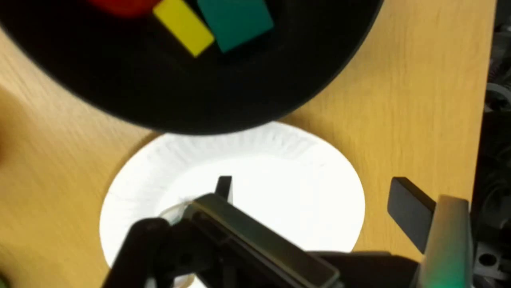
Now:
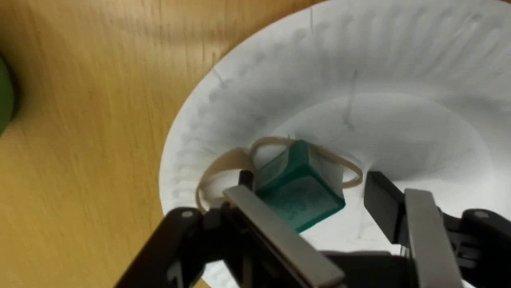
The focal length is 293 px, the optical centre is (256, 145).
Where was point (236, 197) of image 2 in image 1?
on the gripper
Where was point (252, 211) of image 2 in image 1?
on the gripper
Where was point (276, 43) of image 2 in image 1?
[140, 208]
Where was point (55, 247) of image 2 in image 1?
out of view
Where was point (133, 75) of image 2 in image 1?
[74, 248]
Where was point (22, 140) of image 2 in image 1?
out of view
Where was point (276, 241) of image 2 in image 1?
on the gripper
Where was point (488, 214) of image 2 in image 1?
on the gripper
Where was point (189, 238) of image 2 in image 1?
on the gripper
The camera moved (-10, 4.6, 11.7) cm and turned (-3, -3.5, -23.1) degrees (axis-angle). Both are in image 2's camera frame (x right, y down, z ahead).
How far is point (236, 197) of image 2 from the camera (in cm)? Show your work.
Same point in image 1: it moves with the camera, so can't triangulate
Depth: about 12.0 cm
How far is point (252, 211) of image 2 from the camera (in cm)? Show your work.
Same point in image 1: it moves with the camera, so can't triangulate
Depth: about 10.8 cm
